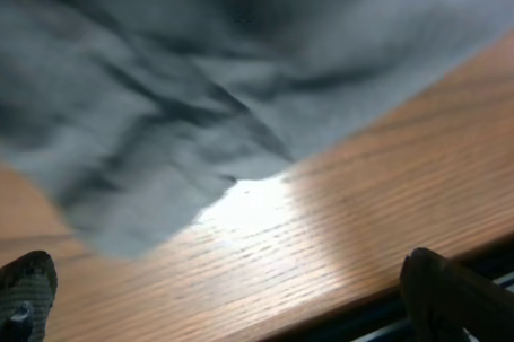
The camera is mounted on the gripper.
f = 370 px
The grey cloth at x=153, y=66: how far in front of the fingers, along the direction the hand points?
7.7cm.
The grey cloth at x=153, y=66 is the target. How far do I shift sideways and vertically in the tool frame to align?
Left: 3.1cm, up: 3.3cm.
